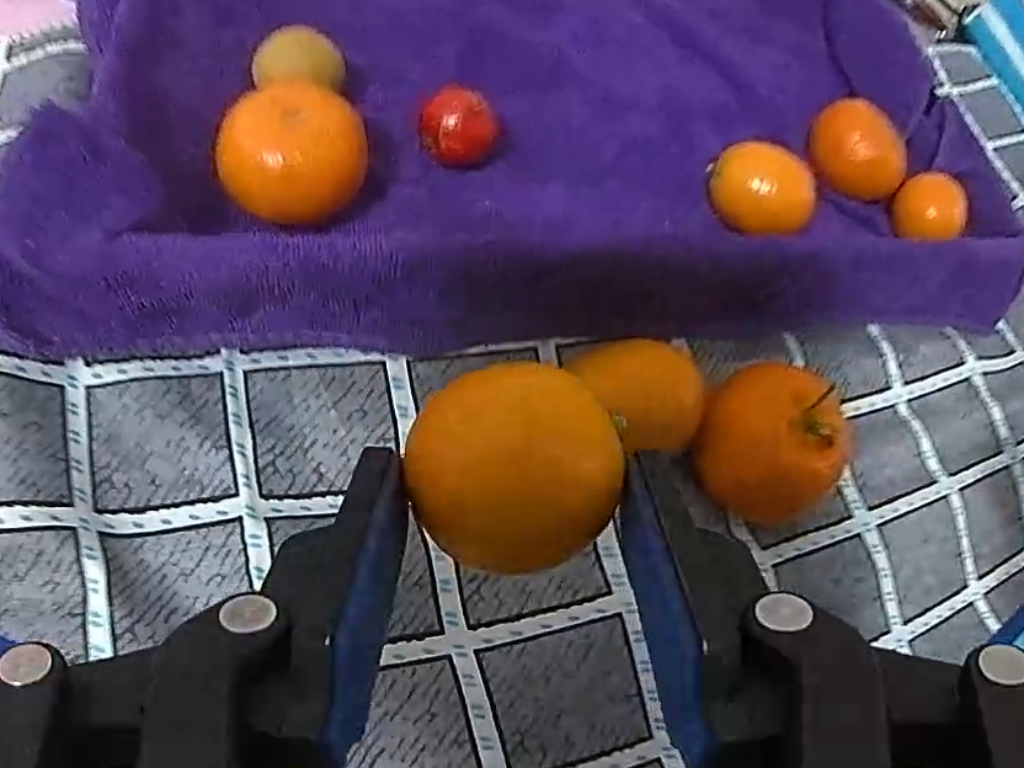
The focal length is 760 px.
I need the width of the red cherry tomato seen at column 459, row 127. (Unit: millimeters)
roughly 24 mm

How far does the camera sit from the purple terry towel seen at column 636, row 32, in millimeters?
The depth is 303 mm.

